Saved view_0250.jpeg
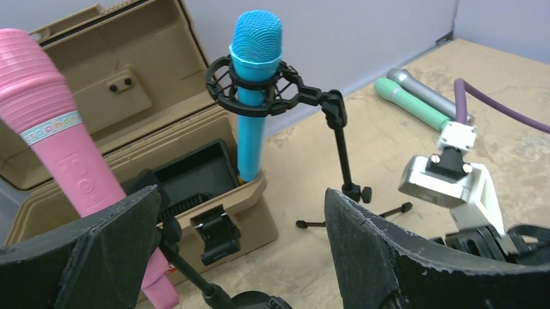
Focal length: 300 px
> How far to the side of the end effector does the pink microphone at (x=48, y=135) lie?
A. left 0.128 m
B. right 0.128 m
A.
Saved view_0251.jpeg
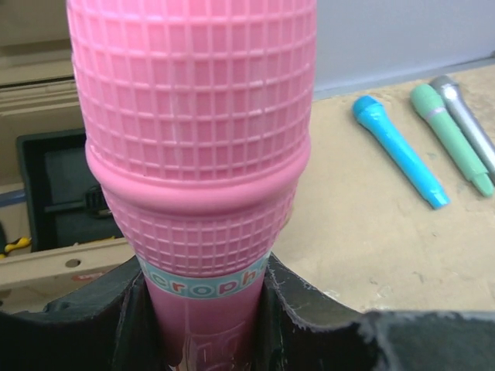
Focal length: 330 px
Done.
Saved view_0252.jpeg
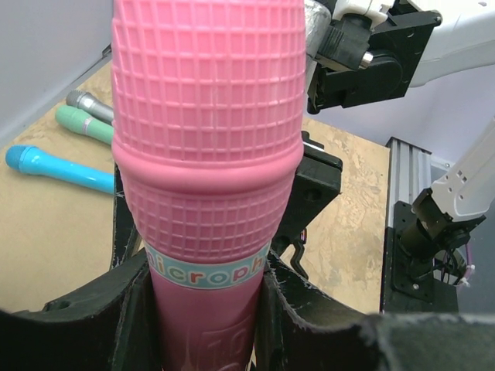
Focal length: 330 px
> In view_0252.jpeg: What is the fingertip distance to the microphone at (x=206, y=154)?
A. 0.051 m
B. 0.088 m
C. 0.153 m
B.
